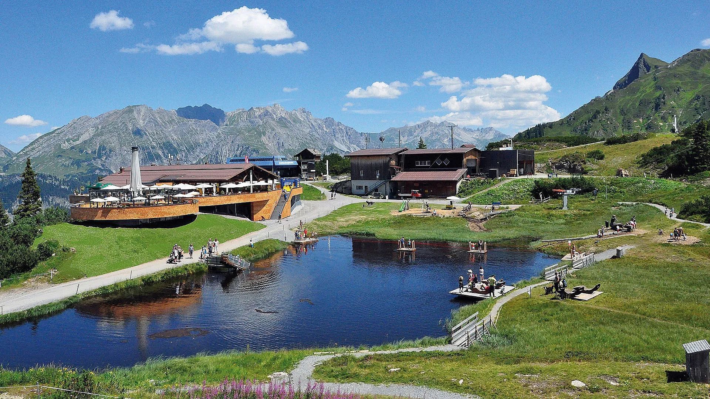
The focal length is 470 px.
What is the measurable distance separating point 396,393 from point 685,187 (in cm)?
8224

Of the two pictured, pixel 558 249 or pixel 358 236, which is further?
pixel 358 236

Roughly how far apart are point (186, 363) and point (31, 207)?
238ft

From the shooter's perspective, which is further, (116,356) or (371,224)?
(371,224)

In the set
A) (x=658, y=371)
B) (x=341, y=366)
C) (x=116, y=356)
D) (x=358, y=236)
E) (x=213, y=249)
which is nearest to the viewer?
(x=658, y=371)

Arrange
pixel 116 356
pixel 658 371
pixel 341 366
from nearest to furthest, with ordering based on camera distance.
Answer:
pixel 658 371, pixel 341 366, pixel 116 356

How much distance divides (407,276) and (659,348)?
84.7 ft

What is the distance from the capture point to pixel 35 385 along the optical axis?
1844 cm

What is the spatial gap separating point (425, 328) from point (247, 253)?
95.4ft

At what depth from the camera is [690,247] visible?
45.7 m

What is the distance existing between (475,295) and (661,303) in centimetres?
1259

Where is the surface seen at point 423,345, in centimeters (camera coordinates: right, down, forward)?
(397, 841, 2684)

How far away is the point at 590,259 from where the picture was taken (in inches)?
1740

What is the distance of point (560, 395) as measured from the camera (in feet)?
56.0

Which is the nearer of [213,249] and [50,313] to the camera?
[50,313]

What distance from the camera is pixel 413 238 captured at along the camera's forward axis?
6562cm

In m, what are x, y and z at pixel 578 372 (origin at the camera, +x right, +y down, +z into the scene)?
(9.21, 7.13, 19.20)

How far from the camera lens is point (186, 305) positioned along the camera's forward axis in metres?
37.7

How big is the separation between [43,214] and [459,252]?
60.8 metres

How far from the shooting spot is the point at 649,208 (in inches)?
2704

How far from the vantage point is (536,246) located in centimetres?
5772

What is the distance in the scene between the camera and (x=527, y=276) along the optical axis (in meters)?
44.0

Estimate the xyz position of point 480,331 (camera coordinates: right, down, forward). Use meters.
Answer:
(7.37, 7.79, 27.50)
